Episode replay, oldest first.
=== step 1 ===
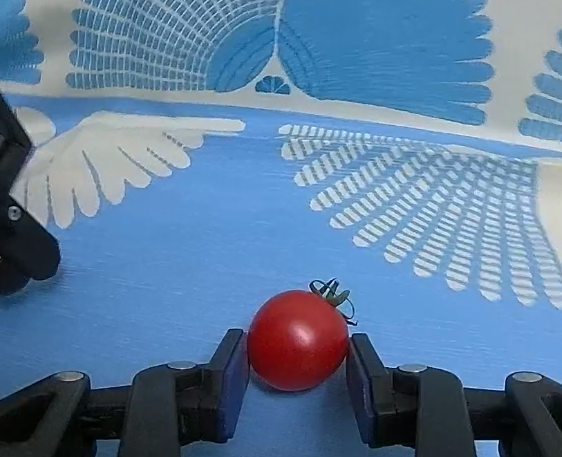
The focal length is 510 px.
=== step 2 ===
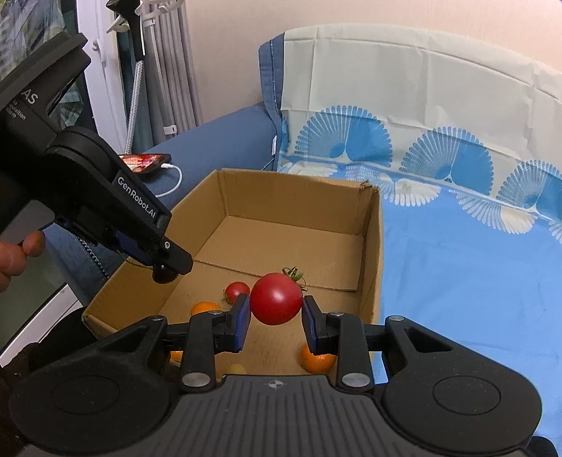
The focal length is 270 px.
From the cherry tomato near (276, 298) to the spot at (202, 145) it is 48.9cm.
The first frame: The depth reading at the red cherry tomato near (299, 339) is 13.5cm.
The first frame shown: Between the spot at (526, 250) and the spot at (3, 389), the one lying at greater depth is the spot at (526, 250).
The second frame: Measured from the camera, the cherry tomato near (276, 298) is 13.5cm away.
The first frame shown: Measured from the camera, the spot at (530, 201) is 24.4cm away.
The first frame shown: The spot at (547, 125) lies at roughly 29.0cm from the camera.
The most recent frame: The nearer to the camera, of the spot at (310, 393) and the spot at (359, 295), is the spot at (310, 393).
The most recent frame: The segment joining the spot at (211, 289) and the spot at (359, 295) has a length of 21.4cm.
